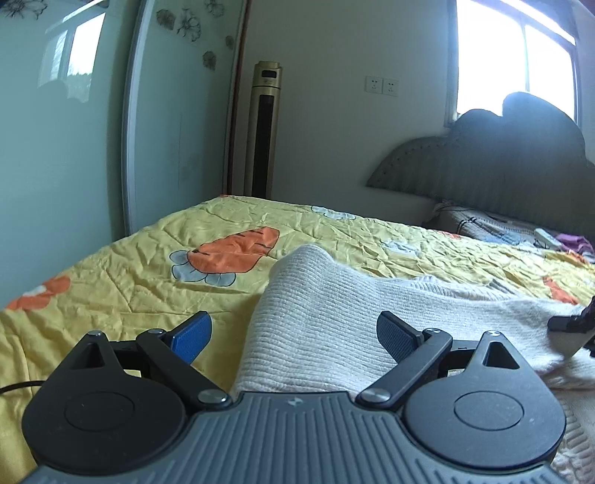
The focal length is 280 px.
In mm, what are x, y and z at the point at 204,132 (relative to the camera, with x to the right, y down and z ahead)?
(-413, -530, 1168)

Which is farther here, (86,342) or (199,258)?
(199,258)

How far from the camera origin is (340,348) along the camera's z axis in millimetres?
194

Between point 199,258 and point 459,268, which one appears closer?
point 199,258

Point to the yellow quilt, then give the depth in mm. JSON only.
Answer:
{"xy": [123, 276], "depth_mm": 280}

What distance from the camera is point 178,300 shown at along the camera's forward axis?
25.9 cm

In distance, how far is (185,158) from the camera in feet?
3.475

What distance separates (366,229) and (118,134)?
0.754 m

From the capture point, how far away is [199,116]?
1078 mm

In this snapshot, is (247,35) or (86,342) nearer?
(86,342)

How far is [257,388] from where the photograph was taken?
0.150 meters

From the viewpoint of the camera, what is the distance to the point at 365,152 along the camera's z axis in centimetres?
135.7

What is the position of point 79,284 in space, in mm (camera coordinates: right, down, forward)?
(-240, 42, 243)

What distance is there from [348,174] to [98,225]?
117.7cm

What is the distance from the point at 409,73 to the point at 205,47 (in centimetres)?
103.8

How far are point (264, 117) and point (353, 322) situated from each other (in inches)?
45.87

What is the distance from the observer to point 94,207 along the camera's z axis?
64.9cm

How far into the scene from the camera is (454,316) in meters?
0.246
